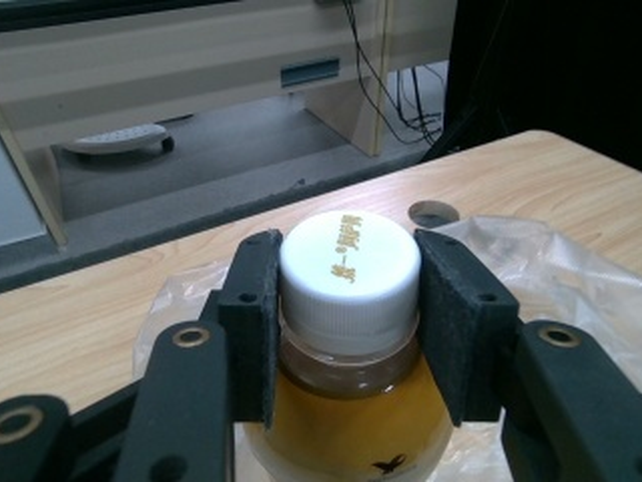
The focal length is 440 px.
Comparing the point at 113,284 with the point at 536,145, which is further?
the point at 536,145

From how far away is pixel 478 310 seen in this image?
7.0cm

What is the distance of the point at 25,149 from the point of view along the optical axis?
1154 mm

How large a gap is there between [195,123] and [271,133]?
1.281 feet

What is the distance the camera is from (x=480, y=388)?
0.242 feet

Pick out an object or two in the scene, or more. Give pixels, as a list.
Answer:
- white cap (350, 264)
- clear plastic bag (568, 292)

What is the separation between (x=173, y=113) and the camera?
1.297 m

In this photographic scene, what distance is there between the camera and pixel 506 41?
50.51 inches

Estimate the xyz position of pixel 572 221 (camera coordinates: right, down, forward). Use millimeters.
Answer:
(240, -18, 425)

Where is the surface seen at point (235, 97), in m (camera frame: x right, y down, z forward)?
(-0.270, -0.452, 1.361)

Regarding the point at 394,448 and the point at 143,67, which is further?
the point at 143,67

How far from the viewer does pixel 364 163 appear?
1.704 m

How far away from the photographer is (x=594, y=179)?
48.2 centimetres

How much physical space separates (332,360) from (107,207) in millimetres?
1614

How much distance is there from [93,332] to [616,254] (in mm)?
439

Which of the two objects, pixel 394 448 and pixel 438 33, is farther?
pixel 438 33

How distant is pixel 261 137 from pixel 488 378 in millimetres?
1894

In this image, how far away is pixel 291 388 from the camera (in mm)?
85
